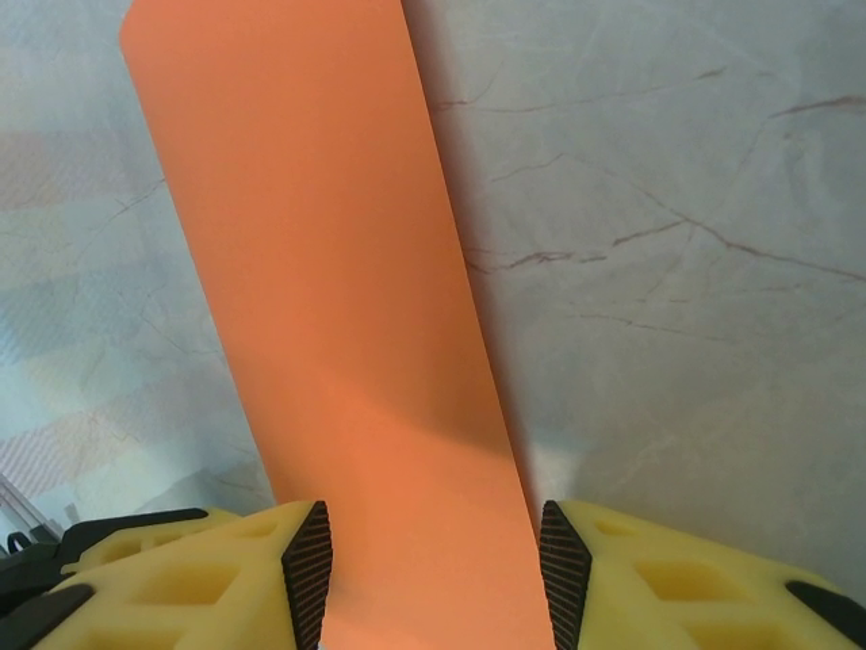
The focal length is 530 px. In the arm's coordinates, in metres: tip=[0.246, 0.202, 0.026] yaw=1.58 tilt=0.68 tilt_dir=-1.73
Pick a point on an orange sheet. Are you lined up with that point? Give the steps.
Orange sheet: at (284, 104)
Going straight down, the gripper lands at: (488, 480)
Offset right in the image ≈ -0.050 m
Offset up in the image ≈ 0.071 m
Image right, in the arm's axes = (cos(yaw), sin(yaw)) = (cos(1.58), sin(1.58)) = (-0.009, 1.000)
Image up, in the arm's axes = (-sin(yaw), cos(yaw)) = (-1.000, -0.009)
Move = offset right × image right + offset up × image up = -0.050 × (-0.009, 1.000) + 0.071 × (-1.000, -0.009) = (-0.071, -0.051) m
Goal = tip + move = (0.246, 0.202) + (-0.071, -0.051) = (0.175, 0.151) m
Distance to move = √((-0.071)² + (-0.051)²) = 0.087 m
Lined up (within 0.02 m)? 0.087 ≥ 0.02, so no
